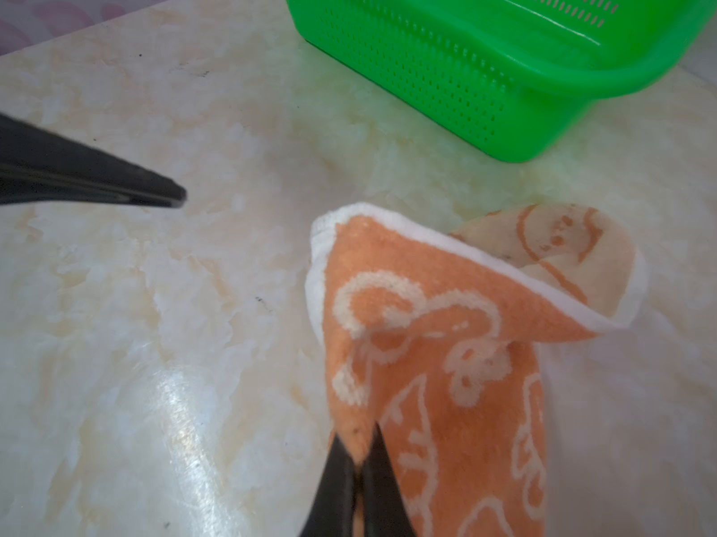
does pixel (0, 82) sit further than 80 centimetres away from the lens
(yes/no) no
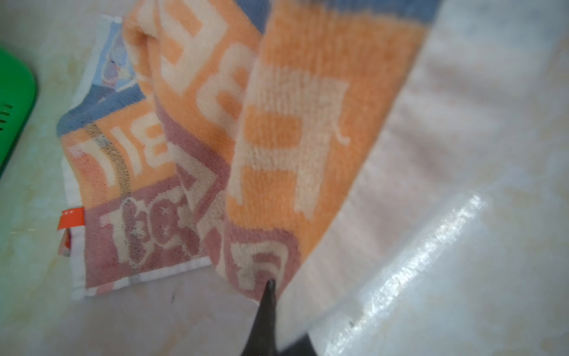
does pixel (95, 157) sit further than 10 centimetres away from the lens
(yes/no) yes
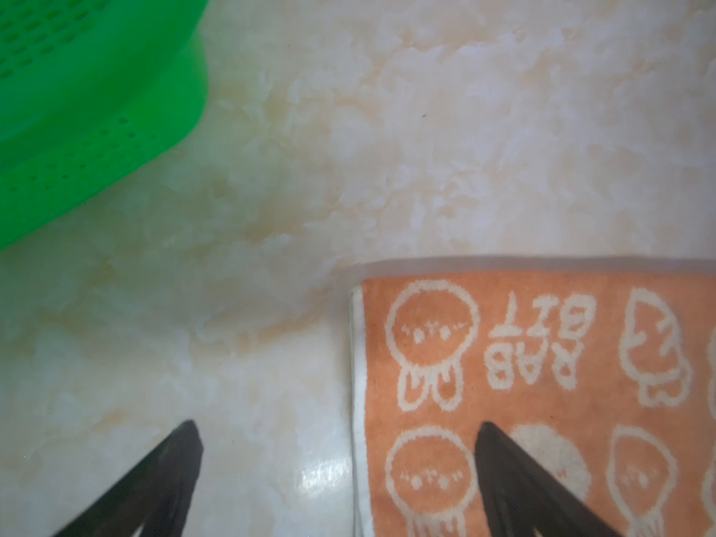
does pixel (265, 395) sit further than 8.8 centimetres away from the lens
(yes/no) yes
